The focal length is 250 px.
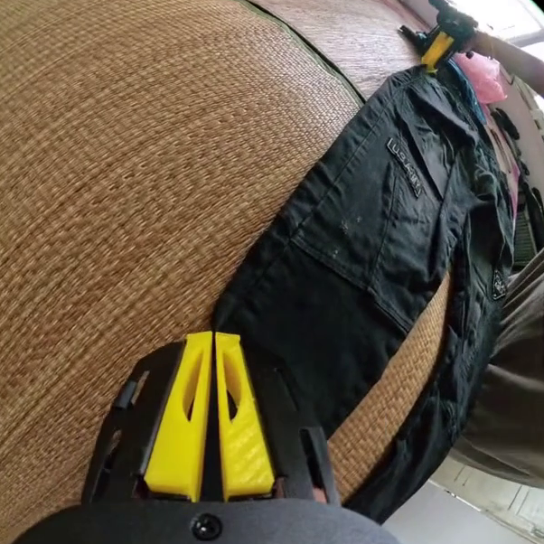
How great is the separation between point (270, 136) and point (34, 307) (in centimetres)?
23.3

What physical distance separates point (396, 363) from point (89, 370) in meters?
0.29

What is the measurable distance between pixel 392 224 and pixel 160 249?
229 mm

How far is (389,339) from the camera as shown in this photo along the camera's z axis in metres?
0.25

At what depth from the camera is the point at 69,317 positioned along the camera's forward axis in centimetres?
13.4

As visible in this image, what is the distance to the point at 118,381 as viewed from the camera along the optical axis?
141 mm

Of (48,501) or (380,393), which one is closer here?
(48,501)

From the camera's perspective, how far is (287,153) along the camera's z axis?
22.2 cm

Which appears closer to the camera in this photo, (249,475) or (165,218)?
(249,475)

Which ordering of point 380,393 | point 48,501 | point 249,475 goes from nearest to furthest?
point 249,475
point 48,501
point 380,393

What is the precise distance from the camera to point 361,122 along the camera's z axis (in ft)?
0.89

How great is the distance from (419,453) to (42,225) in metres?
0.48

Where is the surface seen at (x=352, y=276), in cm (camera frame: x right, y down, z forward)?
(7.3, 0.2, 22.9)

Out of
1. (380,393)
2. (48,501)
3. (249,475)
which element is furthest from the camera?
(380,393)

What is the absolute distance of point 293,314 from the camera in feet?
0.65

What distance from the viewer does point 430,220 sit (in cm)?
30.1

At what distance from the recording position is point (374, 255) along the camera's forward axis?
0.24 m

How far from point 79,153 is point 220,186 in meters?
0.11

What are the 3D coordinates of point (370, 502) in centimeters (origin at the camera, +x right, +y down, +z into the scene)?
(14.5, 27.0, 22.5)

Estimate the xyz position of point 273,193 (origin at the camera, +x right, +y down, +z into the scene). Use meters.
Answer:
(0.003, -0.064, 0.209)

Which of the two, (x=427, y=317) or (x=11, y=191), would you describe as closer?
(x=11, y=191)

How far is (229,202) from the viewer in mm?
192

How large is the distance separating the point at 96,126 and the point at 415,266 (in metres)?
0.33
